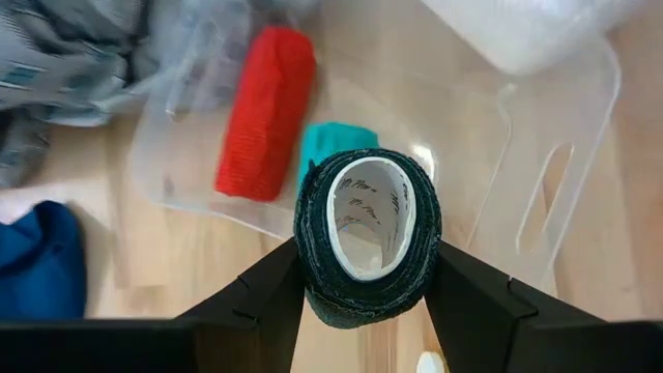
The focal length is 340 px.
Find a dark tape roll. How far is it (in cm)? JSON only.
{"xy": [353, 302], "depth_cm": 8.2}
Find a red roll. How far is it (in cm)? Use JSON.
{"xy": [280, 65], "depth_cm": 19.7}
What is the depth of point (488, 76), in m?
0.22
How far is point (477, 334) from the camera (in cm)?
7.2
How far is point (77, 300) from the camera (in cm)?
24.3
